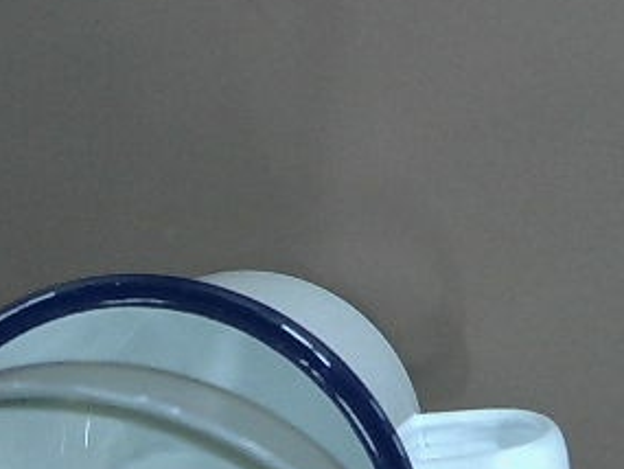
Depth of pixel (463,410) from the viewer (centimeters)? 28.7 cm
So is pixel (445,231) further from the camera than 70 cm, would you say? No
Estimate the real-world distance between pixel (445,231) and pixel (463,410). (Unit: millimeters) 51 mm
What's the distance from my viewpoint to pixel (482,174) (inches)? 11.1 in
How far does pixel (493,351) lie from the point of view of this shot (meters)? 0.285 m
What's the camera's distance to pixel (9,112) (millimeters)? 305 mm
